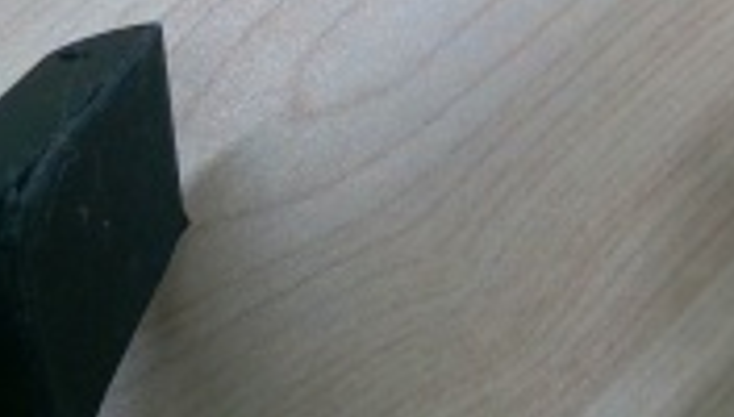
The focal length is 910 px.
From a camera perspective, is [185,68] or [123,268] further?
[185,68]

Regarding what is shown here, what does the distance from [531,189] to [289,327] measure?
0.104ft

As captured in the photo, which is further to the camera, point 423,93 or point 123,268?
point 423,93

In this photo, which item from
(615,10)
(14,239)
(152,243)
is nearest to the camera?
(14,239)

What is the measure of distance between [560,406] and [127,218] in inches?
1.91

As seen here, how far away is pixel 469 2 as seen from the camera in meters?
0.11

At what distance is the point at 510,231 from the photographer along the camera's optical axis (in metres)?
0.10

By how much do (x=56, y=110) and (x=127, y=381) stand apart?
3.4cm

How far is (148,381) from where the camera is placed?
0.10 meters

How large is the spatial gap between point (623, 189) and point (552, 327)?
0.02 metres

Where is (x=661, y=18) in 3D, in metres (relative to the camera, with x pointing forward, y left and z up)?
(0.112, -0.038, 0.024)

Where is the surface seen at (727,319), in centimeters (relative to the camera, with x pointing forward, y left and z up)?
(9.9, -4.0, -1.2)

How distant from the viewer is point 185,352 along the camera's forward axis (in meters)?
0.10

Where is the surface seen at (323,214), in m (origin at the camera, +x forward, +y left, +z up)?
(0.105, 0.005, -0.001)

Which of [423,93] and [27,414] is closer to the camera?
[27,414]

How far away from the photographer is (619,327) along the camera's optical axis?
0.10 m

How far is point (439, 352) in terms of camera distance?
0.327 ft

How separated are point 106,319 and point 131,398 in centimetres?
2.0

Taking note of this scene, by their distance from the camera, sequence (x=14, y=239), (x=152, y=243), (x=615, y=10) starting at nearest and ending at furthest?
(x=14, y=239), (x=152, y=243), (x=615, y=10)

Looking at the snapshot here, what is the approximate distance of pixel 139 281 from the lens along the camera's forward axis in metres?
0.09

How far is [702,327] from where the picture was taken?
3.90 inches

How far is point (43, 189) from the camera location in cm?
7.1
